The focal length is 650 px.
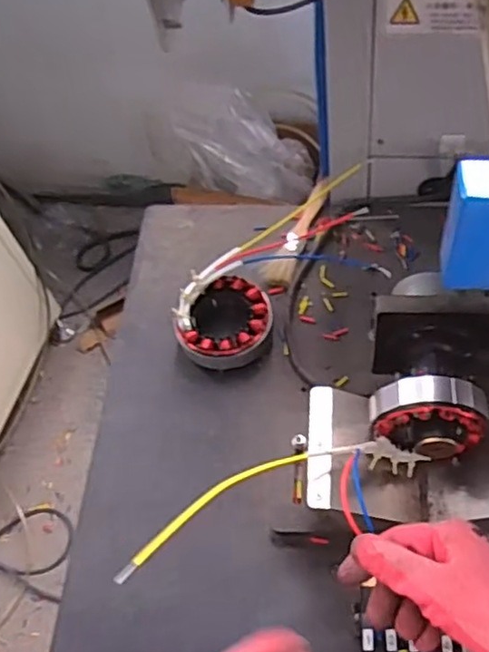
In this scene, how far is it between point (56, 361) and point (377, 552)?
133.4 centimetres

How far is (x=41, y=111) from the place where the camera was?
1806 millimetres

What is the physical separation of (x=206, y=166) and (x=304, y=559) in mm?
1035

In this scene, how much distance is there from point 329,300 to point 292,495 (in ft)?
0.68

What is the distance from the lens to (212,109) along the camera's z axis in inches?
52.48

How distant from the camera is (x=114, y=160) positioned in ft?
6.17

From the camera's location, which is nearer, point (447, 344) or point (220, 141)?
point (447, 344)

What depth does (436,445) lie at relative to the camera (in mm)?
449

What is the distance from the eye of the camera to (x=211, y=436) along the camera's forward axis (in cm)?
58.0

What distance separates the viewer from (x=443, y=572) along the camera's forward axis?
326mm

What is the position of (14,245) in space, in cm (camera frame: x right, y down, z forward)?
(-44.5, -15.2, 139.2)

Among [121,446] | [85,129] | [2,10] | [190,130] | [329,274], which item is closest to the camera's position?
[121,446]

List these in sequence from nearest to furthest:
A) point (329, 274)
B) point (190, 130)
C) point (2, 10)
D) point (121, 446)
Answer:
1. point (121, 446)
2. point (329, 274)
3. point (190, 130)
4. point (2, 10)

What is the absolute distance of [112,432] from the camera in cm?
57.9

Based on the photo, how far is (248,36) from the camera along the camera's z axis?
4.160ft

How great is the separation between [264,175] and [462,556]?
3.723 feet

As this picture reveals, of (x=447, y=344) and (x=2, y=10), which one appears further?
(x=2, y=10)

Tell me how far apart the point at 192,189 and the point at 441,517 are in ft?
3.62

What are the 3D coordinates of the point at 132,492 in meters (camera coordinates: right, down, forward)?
(-0.090, 0.140, 0.544)

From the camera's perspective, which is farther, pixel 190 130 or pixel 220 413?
pixel 190 130

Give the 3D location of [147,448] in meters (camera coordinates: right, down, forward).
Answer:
(-0.081, 0.108, 0.573)

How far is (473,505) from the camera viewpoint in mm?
464

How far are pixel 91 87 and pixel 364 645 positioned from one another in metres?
1.64
